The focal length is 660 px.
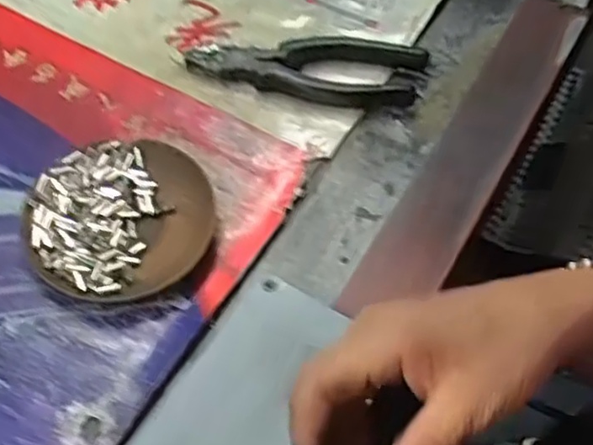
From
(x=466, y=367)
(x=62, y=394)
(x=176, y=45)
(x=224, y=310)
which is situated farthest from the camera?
(x=176, y=45)

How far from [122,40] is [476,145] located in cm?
26.0

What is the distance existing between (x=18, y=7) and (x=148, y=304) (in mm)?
270

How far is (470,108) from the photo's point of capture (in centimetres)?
49.4

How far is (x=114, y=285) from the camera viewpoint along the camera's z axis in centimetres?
37.7

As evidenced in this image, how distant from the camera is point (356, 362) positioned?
0.260 metres

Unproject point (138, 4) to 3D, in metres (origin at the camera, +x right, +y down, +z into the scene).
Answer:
(-0.119, -0.155, 0.526)

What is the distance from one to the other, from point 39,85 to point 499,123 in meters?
0.323

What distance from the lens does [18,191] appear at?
0.424 meters

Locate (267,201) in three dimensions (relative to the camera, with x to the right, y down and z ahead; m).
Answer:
(-0.019, -0.010, 0.430)

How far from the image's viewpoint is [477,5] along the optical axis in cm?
54.3

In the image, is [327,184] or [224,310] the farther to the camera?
[327,184]

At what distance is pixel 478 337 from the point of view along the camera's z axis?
26.7cm

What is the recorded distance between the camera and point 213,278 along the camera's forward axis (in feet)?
1.297

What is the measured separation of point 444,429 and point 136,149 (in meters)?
0.271

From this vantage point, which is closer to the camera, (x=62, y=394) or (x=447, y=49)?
(x=62, y=394)

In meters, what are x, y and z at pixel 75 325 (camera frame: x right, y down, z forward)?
(-0.130, 0.062, 0.375)

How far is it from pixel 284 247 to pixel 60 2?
0.880ft

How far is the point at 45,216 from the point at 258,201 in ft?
0.431

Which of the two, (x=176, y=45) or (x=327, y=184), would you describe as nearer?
(x=327, y=184)

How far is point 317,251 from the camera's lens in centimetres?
41.4

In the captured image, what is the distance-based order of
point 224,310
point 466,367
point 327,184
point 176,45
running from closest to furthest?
point 466,367 < point 224,310 < point 327,184 < point 176,45

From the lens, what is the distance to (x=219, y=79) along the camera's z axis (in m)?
0.481
